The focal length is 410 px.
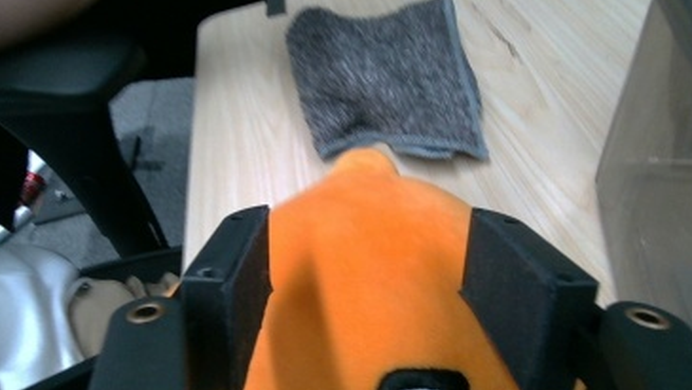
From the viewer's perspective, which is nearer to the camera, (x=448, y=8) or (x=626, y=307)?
(x=626, y=307)

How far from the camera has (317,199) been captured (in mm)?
123

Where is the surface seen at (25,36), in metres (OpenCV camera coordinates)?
(-0.266, -0.132, 0.332)

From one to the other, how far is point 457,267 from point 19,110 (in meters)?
0.377

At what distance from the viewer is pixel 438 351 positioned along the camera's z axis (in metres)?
0.081

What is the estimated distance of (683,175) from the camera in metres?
0.145

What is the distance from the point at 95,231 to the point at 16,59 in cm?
100.1

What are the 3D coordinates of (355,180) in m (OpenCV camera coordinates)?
(0.003, -0.005, 0.139)

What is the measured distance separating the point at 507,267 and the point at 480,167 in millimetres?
194

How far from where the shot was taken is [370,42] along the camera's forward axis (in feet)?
1.057

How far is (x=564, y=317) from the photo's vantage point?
0.068 metres

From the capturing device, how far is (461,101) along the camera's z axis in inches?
10.85

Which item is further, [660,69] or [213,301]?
[660,69]

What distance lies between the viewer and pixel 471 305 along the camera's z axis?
0.090m

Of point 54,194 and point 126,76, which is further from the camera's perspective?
point 54,194

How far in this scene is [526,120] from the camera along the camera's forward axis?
284 mm

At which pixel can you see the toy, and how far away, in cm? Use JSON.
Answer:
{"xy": [366, 292], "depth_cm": 10.4}

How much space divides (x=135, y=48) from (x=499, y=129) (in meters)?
0.292
